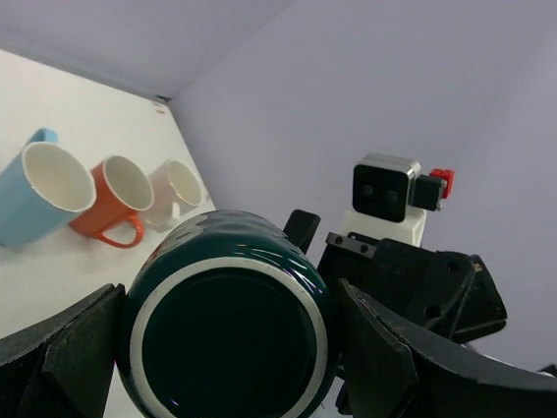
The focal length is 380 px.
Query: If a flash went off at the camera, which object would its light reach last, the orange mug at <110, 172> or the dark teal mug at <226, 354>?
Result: the orange mug
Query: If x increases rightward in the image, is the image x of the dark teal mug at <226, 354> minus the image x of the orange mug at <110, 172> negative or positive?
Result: positive
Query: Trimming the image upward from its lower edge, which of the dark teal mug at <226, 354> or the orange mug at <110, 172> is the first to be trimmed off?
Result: the dark teal mug
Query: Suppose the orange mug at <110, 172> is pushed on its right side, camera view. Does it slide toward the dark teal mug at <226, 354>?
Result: no
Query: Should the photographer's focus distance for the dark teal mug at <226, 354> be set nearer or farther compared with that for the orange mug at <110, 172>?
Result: nearer
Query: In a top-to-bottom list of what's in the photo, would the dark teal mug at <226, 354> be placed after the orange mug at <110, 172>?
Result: yes
